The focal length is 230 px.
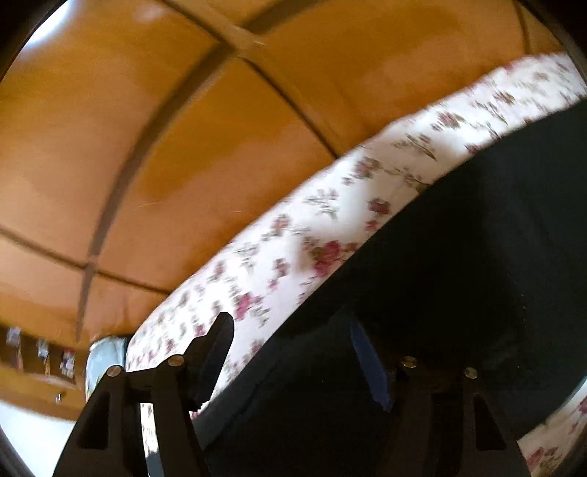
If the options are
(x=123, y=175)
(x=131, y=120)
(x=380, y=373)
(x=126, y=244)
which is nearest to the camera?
(x=380, y=373)

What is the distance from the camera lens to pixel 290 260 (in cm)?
21.4

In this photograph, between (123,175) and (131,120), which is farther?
(123,175)

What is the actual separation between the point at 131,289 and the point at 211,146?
344 mm

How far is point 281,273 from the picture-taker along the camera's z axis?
21.5cm

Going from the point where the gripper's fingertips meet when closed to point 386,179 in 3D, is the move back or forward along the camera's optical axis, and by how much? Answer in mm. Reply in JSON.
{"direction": "forward", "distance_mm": 44}

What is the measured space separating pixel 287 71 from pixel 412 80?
0.134 m

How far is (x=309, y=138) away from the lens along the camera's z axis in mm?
214

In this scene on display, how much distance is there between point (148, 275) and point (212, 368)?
0.350m

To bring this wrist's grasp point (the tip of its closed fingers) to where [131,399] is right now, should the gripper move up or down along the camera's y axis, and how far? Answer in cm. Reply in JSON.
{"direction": "down", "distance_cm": 1.7}

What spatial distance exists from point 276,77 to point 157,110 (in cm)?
11.2

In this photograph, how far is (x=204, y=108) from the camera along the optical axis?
0.162m

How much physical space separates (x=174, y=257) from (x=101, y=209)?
5.74 inches

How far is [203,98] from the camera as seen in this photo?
15.3 cm

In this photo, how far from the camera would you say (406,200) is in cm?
15.7

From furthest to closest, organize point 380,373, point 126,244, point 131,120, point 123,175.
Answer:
point 126,244, point 123,175, point 131,120, point 380,373

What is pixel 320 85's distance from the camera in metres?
0.164

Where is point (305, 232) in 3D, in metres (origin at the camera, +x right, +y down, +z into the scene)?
(0.012, -0.022, 0.212)

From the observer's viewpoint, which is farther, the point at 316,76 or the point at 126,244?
the point at 126,244

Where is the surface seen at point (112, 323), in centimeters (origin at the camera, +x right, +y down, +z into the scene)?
(-50.8, 19.3, 46.7)

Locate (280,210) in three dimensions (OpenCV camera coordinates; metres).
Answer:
(-0.013, -0.049, 0.245)

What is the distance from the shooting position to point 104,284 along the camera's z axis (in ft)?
1.094

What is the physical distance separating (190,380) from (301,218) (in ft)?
0.590

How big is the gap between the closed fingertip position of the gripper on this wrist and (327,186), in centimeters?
13.7

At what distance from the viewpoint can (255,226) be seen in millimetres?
267

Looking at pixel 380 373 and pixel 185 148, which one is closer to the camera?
pixel 380 373

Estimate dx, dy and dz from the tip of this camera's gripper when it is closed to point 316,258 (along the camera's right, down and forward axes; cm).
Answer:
(2.0, -3.3, 6.7)
